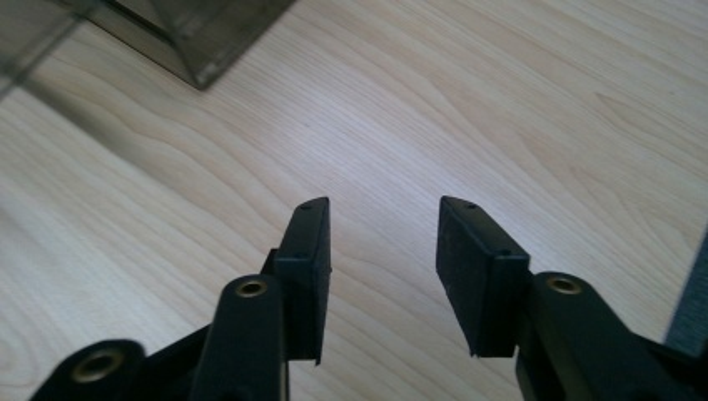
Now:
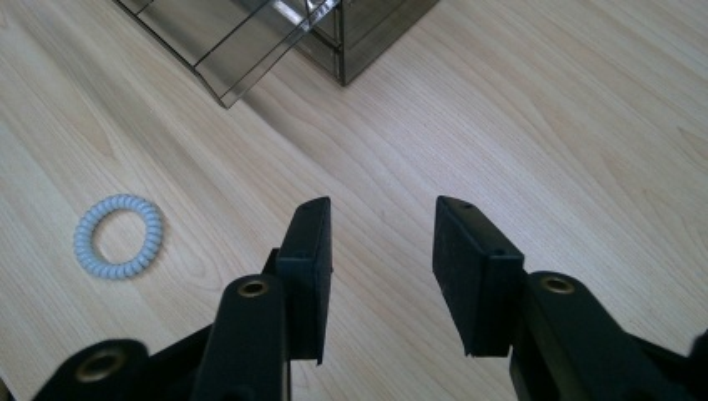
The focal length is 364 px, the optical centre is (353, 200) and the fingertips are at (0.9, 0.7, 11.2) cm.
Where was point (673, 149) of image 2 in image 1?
[595, 117]
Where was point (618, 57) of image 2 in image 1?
[520, 24]
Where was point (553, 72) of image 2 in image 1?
[452, 47]
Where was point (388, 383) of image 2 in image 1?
out of view
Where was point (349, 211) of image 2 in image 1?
[215, 244]
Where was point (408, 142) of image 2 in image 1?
[287, 149]
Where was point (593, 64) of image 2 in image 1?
[494, 34]
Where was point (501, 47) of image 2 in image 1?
[390, 26]
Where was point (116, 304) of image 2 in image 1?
out of view
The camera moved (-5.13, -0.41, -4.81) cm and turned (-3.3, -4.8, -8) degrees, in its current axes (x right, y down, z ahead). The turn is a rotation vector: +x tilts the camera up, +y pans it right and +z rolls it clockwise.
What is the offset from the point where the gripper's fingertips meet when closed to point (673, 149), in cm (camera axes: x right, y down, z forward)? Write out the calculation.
Match in image 1: (595, 117)
Lens distortion: small
Without the rotation = (595, 117) rotated by (3.3, 4.8, 8) degrees = (657, 128)
Parallax in y = 128 − 149 = -21 px
Pixels from centre = 128 − 200 = -72 px
Depth = (focal length × move down − pixels from centre × move ahead) / parallax = (364 × (-0.41) − (-72) × (-4.81)) / (-21) = (-149.24 − 346.32) / (-21) = -495.56 / (-21) = 23.6 cm
Right of the camera ≈ 21.0 cm
Down from the camera ≈ -3.3 cm
From the fingertips = (right, down, depth) − fingertips = (21.0, -3.3, 23.6) − (0.9, 0.7, 11.2) = (20.1, -4.0, 12.4) cm
Would the fingertips close on that exact spot? no
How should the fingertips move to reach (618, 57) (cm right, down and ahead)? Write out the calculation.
Match in image 1: (520, 24)
Lens distortion: small
Without the rotation = (520, 24) rotated by (3.3, 4.8, 8) degrees = (591, 18)
Parallax in y = 18 − 57 = -39 px
Pixels from centre = 18 − 200 = -182 px
Depth = (focal length × move down − pixels from centre × move ahead) / parallax = (364 × (-0.41) − (-182) × (-4.81)) / (-39) = (-149.24 − 875.42) / (-39) = -1024.66 / (-39) = 26.3 cm
Right of the camera ≈ 19.4 cm
Down from the camera ≈ -10.4 cm
From the fingertips = (right, down, depth) − fingertips = (19.4, -10.4, 26.3) − (0.9, 0.7, 11.2) = (18.5, -11.1, 15.1) cm
Would the fingertips close on that exact spot? no
